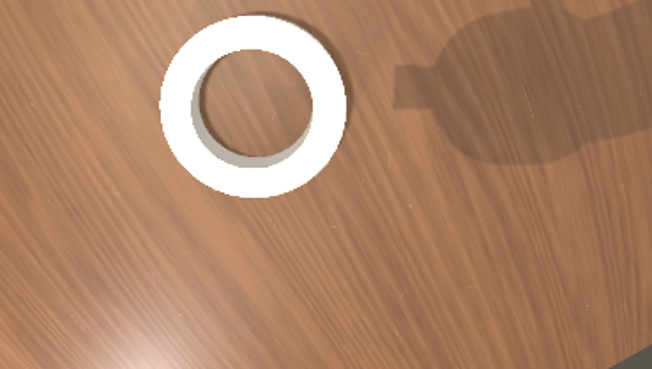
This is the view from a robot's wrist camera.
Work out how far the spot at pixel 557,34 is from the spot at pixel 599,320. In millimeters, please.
262
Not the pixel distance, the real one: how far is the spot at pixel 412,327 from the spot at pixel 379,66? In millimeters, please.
211
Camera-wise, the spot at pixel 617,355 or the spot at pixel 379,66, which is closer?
spot at pixel 379,66
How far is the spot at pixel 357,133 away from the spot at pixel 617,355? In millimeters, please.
348
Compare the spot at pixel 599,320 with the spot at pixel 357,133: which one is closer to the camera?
spot at pixel 357,133
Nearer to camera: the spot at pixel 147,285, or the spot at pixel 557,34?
spot at pixel 557,34
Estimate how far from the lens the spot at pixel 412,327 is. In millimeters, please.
390
